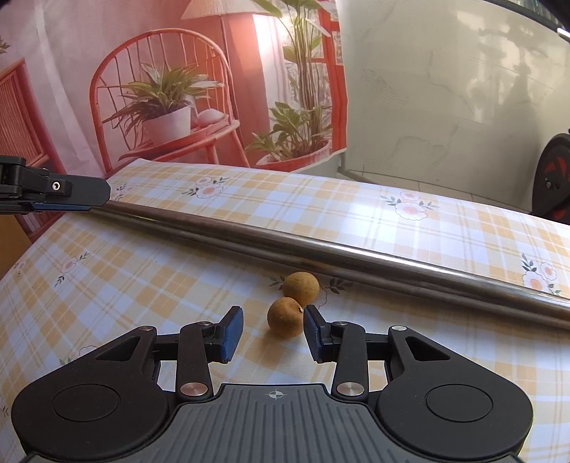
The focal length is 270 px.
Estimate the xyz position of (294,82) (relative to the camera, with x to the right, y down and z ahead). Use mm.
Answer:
(69, -563, 767)

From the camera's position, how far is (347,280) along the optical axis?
0.703 feet

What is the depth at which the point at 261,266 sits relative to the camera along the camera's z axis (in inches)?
9.42

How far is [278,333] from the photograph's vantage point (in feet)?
0.605

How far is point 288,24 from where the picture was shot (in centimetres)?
62.4

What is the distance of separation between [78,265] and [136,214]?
10.9 centimetres

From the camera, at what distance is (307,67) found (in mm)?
756

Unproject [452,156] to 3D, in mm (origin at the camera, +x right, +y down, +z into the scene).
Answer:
(822, -429, 968)

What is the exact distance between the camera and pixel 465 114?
0.814 metres

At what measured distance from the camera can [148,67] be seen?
19.86 inches

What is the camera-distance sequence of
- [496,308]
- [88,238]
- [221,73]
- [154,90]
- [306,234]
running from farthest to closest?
[221,73], [154,90], [88,238], [306,234], [496,308]

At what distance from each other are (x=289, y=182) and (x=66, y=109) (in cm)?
59.2

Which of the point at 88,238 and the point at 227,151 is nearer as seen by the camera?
the point at 88,238

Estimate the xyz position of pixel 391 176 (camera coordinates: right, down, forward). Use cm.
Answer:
(58.1, -36.1, 118.5)

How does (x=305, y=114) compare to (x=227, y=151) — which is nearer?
(x=227, y=151)

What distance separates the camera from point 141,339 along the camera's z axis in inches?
3.04

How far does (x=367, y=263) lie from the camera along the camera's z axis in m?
0.192

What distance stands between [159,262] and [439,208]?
32.4cm

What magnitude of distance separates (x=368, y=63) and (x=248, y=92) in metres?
0.593

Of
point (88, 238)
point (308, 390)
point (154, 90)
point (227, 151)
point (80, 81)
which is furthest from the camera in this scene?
point (227, 151)

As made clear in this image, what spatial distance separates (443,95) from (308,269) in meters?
1.130

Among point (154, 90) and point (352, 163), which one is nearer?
point (154, 90)

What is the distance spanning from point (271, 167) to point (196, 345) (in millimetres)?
892
